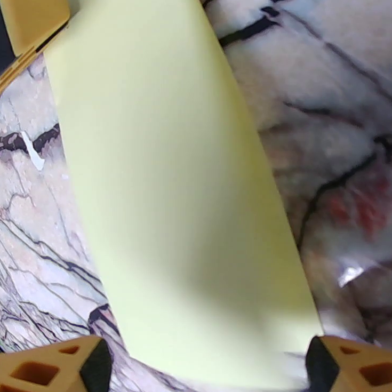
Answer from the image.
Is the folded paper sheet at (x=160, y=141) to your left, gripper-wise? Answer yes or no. yes
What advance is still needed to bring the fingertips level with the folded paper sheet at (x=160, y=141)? 59 millimeters
